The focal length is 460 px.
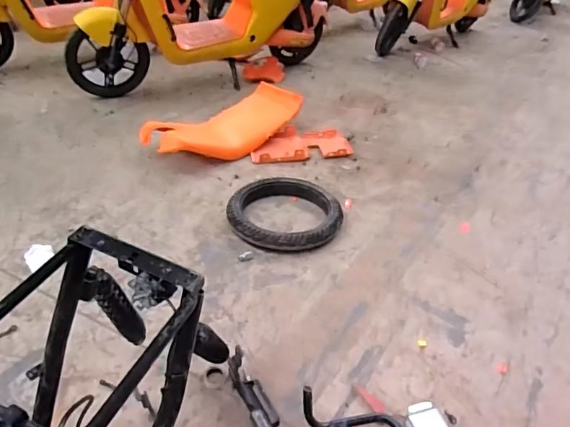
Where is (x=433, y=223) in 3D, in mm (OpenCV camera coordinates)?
(498, 35, 1548)

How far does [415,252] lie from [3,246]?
121.7cm

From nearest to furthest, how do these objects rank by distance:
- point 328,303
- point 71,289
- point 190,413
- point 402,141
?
1. point 71,289
2. point 190,413
3. point 328,303
4. point 402,141

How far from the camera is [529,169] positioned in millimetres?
1844

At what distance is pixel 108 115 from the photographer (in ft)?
6.68

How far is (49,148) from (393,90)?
5.737 feet

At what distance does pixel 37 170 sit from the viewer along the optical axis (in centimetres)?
168.3

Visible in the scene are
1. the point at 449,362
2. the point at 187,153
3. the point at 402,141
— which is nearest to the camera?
the point at 449,362

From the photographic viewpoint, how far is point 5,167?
1688 millimetres

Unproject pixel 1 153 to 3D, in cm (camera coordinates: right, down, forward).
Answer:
(-109.1, -22.9, 177.2)

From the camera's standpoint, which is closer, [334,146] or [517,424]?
[517,424]

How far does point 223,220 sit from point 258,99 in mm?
662

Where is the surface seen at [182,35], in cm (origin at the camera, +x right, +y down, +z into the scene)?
(-48.9, -84.6, 219.4)

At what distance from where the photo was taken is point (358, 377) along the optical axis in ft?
3.44

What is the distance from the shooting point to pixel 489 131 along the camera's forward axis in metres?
2.15

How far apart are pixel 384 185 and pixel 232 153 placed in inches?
23.34

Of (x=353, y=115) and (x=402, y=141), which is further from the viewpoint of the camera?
(x=353, y=115)

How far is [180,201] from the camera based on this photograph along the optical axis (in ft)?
5.12

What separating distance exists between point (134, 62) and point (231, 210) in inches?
47.58

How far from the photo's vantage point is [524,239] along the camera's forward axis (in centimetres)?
149.8

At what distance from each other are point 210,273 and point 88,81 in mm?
1423

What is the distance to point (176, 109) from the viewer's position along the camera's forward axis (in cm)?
223.7

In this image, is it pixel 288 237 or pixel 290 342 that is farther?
pixel 288 237
